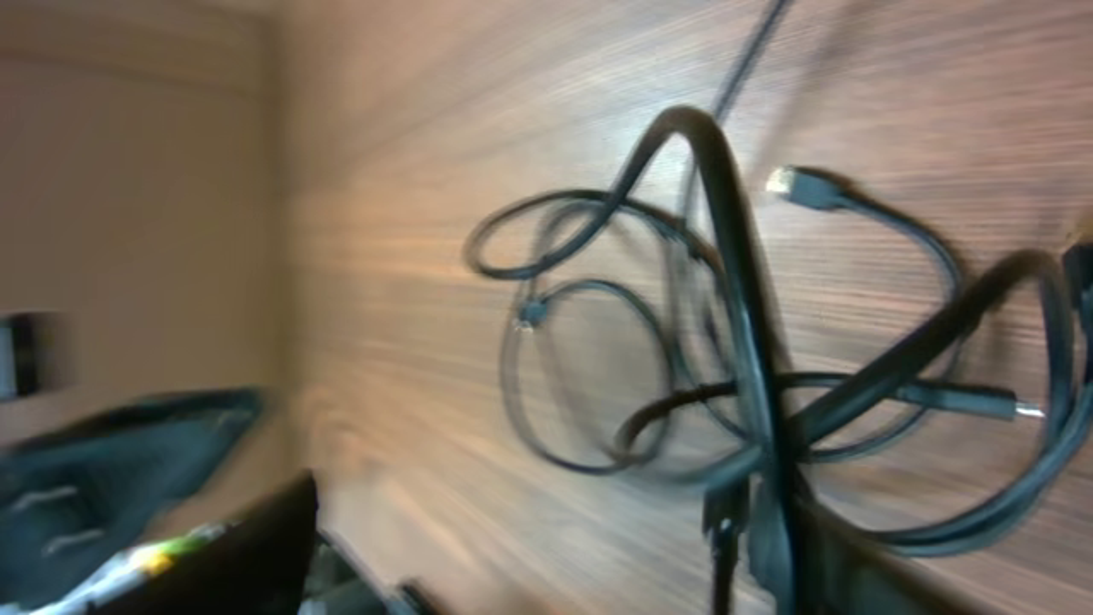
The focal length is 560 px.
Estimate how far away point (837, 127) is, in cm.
23.2
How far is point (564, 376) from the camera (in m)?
0.383
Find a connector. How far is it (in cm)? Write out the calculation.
Location: (806, 187)
Edge pixels: (771, 177), (842, 197)
Span in the image = sqrt((842 - 771)^2 + (197 - 177)^2) = 74 px
Physical span ≈ 3.4 cm
Depth = focal length * physical span / span in the image = 560 * 3.4 / 74 = 25.7 cm
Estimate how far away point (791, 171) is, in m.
0.247
